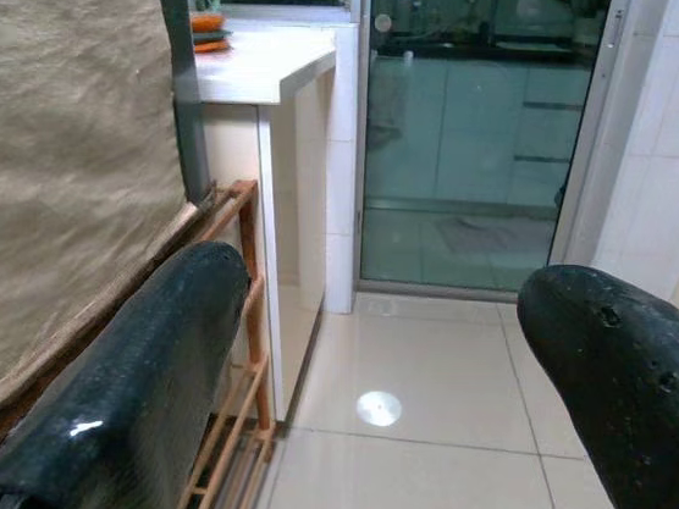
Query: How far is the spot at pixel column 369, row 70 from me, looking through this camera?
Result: approx. 116.3cm
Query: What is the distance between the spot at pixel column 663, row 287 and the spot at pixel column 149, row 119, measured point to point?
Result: approx. 114.9cm
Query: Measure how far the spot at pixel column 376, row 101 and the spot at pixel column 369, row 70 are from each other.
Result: approx. 8.0cm
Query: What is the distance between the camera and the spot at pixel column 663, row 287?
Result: approx. 111.8cm
